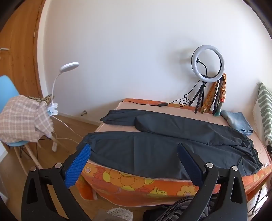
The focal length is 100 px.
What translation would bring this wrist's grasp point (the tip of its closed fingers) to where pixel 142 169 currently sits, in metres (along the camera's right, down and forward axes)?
(0.025, 0.149, 0.171)

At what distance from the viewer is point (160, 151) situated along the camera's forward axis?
0.36 meters

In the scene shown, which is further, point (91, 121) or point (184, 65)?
point (91, 121)

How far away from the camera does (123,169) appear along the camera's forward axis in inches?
11.75

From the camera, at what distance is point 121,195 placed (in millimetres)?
280

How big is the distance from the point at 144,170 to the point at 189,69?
670mm

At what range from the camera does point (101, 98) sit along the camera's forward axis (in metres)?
0.92

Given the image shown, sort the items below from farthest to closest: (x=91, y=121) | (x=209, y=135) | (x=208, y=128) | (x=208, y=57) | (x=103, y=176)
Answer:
(x=91, y=121), (x=208, y=57), (x=208, y=128), (x=209, y=135), (x=103, y=176)

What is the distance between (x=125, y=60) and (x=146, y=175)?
71.7cm

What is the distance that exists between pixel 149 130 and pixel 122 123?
13.9cm

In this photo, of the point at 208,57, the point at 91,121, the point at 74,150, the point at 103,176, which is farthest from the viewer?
the point at 91,121

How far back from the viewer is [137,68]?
2.313 feet

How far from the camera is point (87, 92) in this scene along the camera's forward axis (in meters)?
0.92

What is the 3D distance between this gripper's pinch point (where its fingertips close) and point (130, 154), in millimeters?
254

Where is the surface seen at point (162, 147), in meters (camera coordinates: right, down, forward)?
(0.109, 0.138, 0.381)

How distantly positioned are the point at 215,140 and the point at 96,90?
95.0cm

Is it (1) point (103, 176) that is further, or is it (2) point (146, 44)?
(2) point (146, 44)

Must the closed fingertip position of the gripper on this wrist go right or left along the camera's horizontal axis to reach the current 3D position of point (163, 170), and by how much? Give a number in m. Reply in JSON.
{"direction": "right", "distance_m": 0.093}

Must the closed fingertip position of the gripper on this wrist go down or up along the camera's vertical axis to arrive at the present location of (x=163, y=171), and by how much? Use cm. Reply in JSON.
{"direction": "down", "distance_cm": 15.6}

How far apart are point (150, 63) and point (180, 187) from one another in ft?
2.35

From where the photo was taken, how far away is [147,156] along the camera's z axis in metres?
0.35

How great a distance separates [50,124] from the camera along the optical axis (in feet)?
1.48

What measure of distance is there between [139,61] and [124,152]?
1.966ft

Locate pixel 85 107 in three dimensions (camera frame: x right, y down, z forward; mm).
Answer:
(-521, -54, 1022)

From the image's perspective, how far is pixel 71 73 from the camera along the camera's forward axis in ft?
2.86

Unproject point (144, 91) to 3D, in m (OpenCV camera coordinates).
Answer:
(0.079, -0.157, 0.778)

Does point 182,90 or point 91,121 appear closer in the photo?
point 182,90
